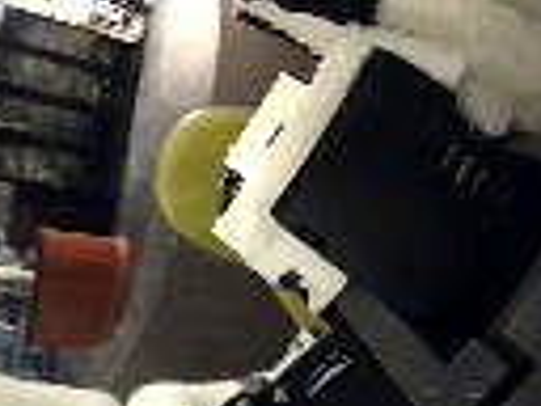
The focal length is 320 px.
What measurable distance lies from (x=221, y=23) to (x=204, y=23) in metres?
0.263

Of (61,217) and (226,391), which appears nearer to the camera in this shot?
(226,391)

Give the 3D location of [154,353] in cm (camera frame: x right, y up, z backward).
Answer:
(-88.3, -126.8, -245.1)

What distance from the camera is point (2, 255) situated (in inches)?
153.18

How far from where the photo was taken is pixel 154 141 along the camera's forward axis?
2812 millimetres

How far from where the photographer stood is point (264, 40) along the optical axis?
1.975 meters

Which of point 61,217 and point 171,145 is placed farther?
point 61,217

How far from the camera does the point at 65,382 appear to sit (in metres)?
3.733

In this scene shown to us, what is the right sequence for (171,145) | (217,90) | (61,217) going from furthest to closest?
(61,217), (217,90), (171,145)

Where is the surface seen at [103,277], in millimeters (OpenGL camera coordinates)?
(-1420, -696, -2574)

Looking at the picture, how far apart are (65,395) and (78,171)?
325.6cm

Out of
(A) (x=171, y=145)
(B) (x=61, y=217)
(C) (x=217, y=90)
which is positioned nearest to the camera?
(A) (x=171, y=145)

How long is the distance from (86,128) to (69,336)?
213.2 cm

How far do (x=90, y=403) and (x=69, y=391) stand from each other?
30mm

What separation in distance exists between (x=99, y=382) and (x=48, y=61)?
3.488 metres

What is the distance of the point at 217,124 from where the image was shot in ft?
2.586

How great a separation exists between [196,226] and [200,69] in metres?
1.938

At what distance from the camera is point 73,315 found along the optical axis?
250.9 cm

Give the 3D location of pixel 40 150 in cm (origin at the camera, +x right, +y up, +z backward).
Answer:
(-227.5, 48.8, -265.5)

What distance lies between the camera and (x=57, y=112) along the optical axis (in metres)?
2.697

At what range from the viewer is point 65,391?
11.34 inches

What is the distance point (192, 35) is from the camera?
2.605 m
